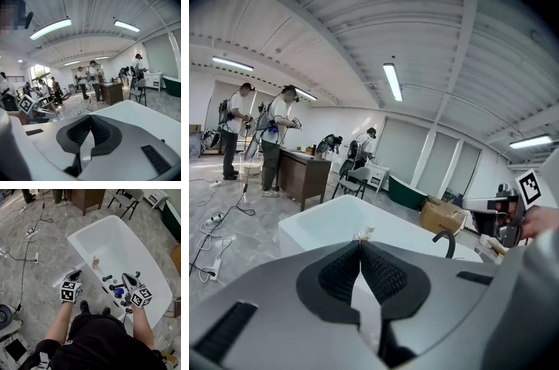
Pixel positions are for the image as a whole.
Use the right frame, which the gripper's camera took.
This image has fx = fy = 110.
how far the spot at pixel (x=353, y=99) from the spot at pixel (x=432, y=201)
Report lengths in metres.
4.36 m.
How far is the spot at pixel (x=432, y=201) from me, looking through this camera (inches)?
107 in.
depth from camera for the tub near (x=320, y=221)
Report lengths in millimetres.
676 mm.
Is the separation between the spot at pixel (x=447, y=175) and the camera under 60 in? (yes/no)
No.
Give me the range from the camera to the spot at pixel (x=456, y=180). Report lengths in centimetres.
318 cm.
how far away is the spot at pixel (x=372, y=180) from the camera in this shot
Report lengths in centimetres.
346 cm.
